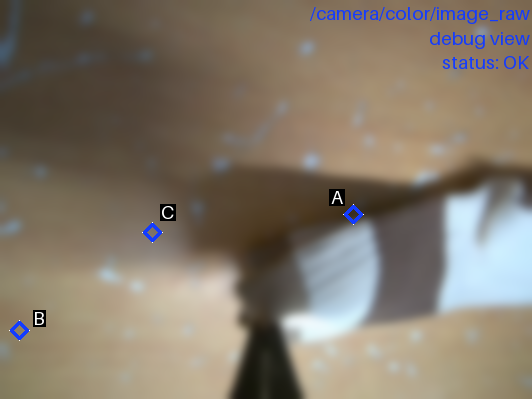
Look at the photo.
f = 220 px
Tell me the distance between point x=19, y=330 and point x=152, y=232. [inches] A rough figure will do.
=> About 3 inches, straight-line.
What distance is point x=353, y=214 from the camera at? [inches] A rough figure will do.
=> Point x=353, y=214 sits about 6 inches away.
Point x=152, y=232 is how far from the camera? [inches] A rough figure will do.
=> 5 inches from the camera.
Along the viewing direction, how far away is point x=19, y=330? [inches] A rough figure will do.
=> The depth is 5 inches.
